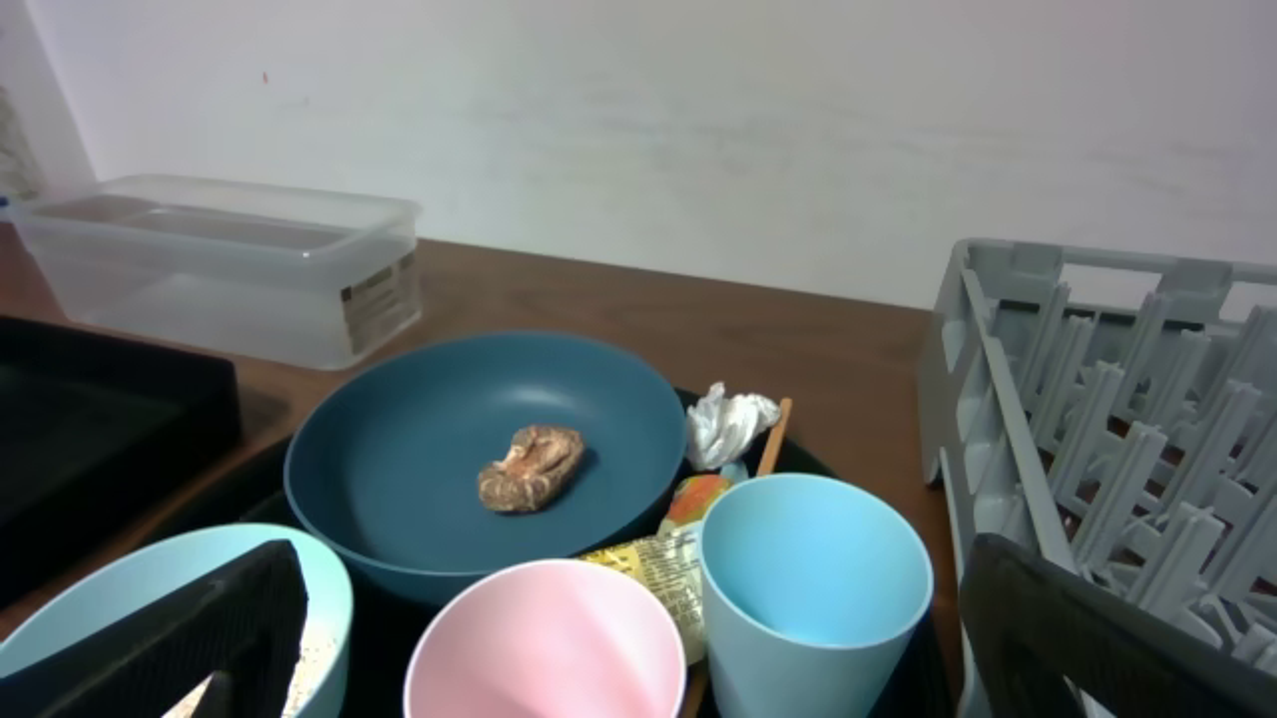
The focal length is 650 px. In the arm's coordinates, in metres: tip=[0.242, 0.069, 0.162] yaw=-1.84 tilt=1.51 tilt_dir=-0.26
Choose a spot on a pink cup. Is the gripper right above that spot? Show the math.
Pink cup: pixel (551, 641)
Going straight down, the gripper lands: below the picture
Offset right in the picture ~ -0.030 m
Offset up in the picture ~ 0.077 m
Picture right, in the arm's axes = (cos(yaw), sin(yaw)) = (cos(-1.84), sin(-1.84)) = (-0.266, -0.964)
Picture up, in the arm's axes = (-sin(yaw), cos(yaw)) = (0.964, -0.266)
Move = offset right * picture right + offset up * picture up = -0.030 * (-0.266, -0.964) + 0.077 * (0.964, -0.266) = (0.082, 0.008) m
Goal = tip + move = (0.242, 0.069) + (0.082, 0.008) = (0.324, 0.077) m
Length of the move = sqrt(0.082**2 + 0.008**2) = 0.082 m
Lined up (within 0.02 m)? 0.082 >= 0.02, so no
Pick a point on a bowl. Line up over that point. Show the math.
Bowl: pixel (396, 441)
Going straight down, the gripper lands: below the picture
Offset right in the picture ~ -0.145 m
Offset up in the picture ~ 0.245 m
Picture right, in the arm's axes = (cos(yaw), sin(yaw)) = (cos(-1.84), sin(-1.84)) = (-0.266, -0.964)
Picture up, in the arm's axes = (-sin(yaw), cos(yaw)) = (0.964, -0.266)
Move = offset right * picture right + offset up * picture up = -0.145 * (-0.266, -0.964) + 0.245 * (0.964, -0.266) = (0.275, 0.075) m
Goal = tip + move = (0.242, 0.069) + (0.275, 0.075) = (0.517, 0.144) m
Length of the move = sqrt(0.275**2 + 0.075**2) = 0.285 m
Lined up to begin with (within 0.02 m)? 0.285 >= 0.02, so no
